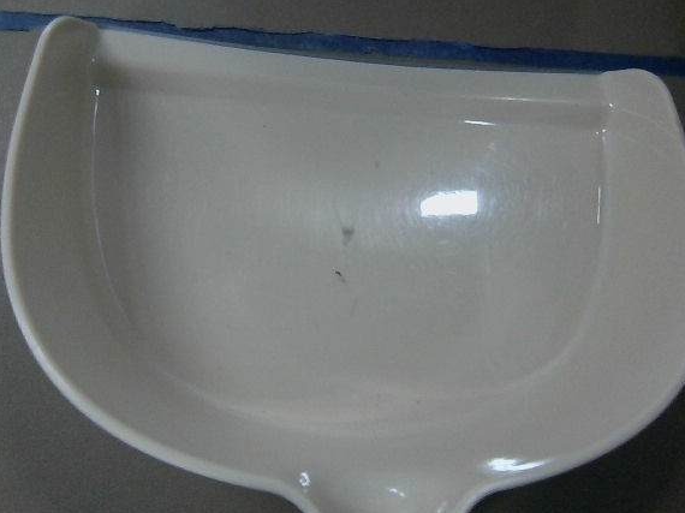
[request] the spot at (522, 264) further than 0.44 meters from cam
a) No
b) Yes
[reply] a
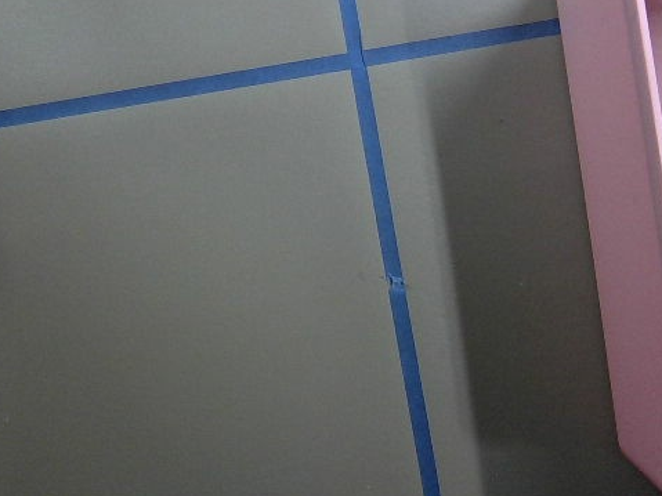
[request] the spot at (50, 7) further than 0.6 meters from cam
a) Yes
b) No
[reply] b
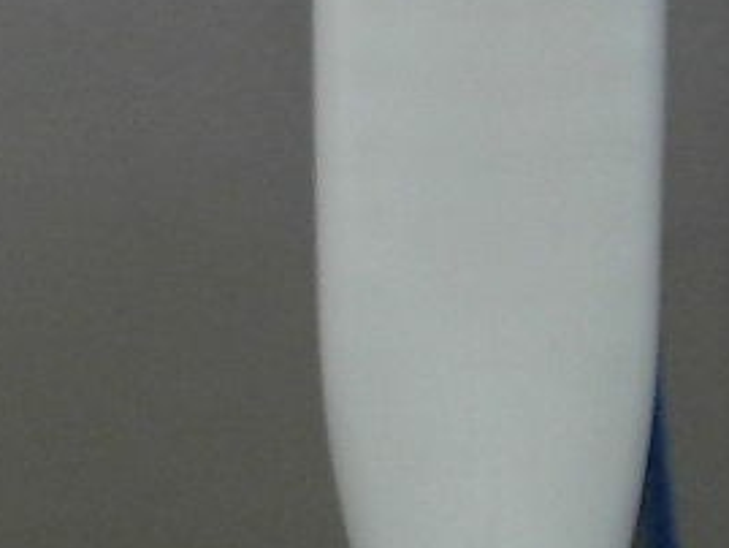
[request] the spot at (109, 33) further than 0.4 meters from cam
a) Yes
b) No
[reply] b
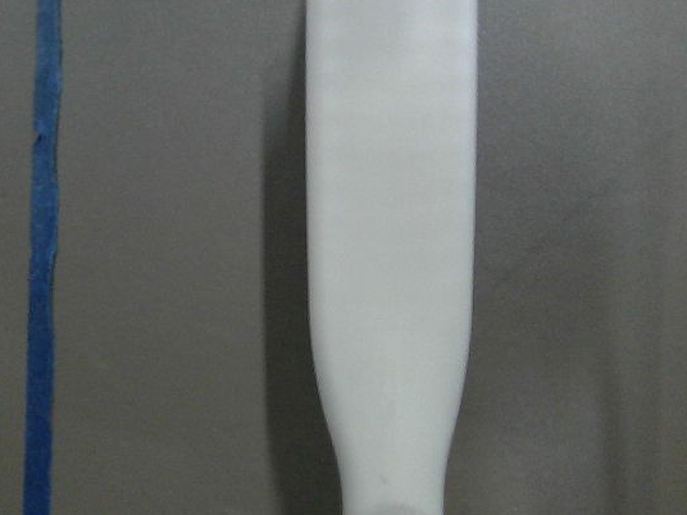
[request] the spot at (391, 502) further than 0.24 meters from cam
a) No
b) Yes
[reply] a
